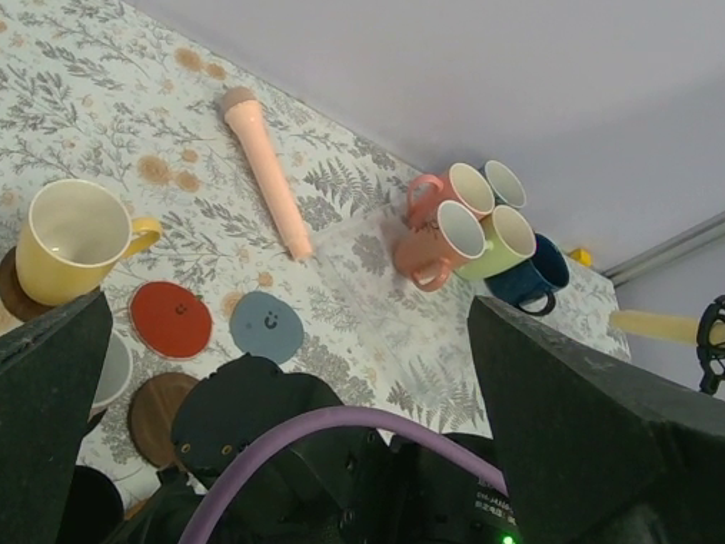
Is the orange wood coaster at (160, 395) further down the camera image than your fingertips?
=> Yes.
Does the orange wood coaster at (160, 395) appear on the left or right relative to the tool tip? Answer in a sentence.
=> Aligning the TCP with the orange wood coaster at (160, 395) requires a shift to the left.
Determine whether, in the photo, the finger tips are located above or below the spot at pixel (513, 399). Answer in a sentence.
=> The finger tips appear above the spot at pixel (513, 399) in the photo.
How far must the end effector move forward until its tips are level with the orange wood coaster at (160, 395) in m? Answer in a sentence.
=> The fingertips would draw even with the orange wood coaster at (160, 395) after a forward move of 0.161 metres.
